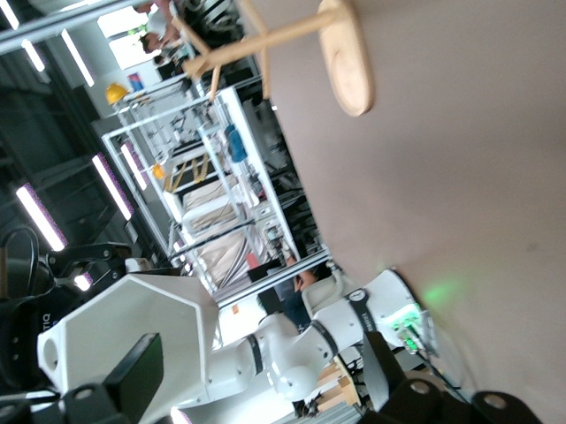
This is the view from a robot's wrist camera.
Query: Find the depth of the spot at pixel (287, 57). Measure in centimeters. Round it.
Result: approx. 97 centimeters
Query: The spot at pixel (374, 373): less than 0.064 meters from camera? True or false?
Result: false
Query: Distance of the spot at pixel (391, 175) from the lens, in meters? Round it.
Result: approx. 0.69 meters
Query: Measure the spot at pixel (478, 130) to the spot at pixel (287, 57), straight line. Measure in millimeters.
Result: approx. 675 millimeters
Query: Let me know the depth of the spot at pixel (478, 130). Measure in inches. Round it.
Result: approx. 17 inches
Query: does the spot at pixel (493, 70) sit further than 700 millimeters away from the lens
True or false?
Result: false
